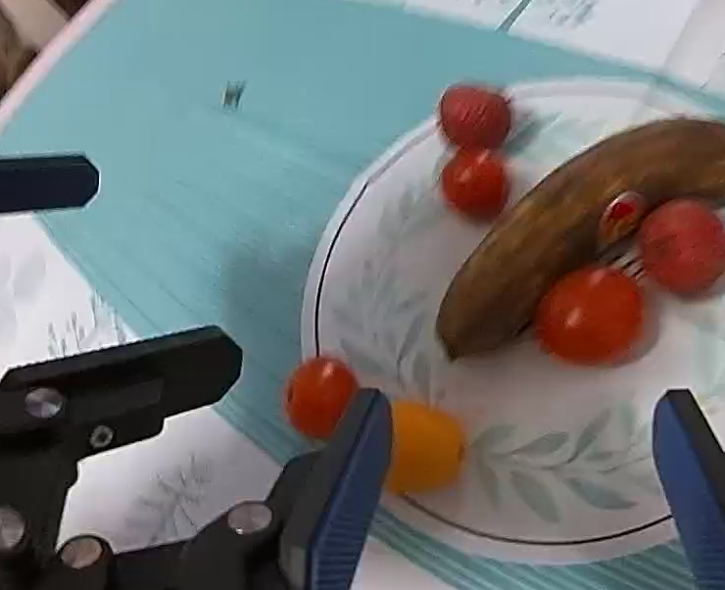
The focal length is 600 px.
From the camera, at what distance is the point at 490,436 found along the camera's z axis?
0.199m

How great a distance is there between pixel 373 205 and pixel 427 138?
41mm

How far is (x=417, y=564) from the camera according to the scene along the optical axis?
0.621 feet

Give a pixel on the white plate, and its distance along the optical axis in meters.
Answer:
(616, 413), 0.184 meters

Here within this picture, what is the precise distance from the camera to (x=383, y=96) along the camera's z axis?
289 millimetres

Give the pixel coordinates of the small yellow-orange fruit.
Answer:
(426, 444)

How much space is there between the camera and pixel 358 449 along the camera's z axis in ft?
0.317

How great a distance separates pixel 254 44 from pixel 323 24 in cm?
4.9

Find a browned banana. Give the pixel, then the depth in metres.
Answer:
(607, 228), 0.189 metres

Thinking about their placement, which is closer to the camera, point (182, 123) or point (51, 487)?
point (51, 487)

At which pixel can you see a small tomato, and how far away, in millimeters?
(320,397), 203 millimeters

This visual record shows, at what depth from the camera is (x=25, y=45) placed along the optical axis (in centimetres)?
143.2

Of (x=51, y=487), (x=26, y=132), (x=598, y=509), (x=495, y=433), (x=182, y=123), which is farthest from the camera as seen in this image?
(x=26, y=132)

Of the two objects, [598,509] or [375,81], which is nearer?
[598,509]

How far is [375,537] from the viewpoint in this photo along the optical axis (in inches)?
7.81

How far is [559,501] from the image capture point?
0.180m

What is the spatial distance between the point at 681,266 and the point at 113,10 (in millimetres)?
522

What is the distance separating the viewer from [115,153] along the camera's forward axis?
359 millimetres

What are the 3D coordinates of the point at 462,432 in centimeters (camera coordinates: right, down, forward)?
(3.3, 4.8, 20.2)

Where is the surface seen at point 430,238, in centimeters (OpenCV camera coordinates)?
(2.8, -2.3, 24.1)

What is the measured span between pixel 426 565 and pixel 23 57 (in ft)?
5.884
